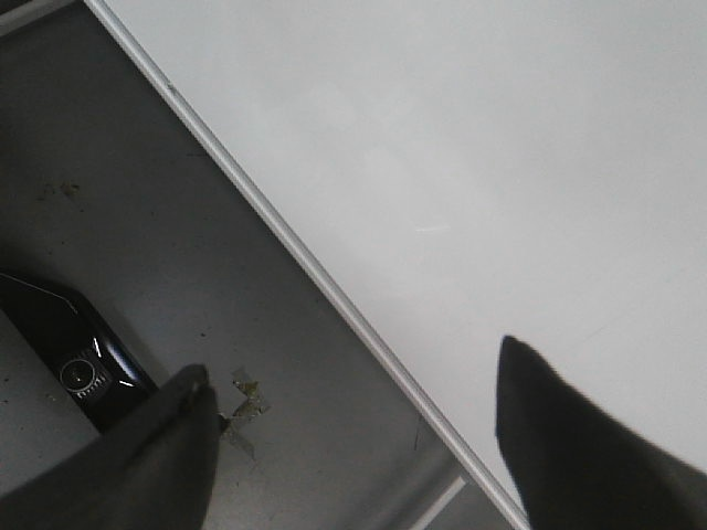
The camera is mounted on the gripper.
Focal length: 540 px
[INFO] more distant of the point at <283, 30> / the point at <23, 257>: the point at <23, 257>
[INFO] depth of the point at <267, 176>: 44.6 centimeters
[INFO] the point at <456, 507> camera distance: 107.2 centimeters
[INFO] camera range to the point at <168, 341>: 105.8 centimeters
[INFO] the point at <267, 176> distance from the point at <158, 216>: 73.7 centimeters
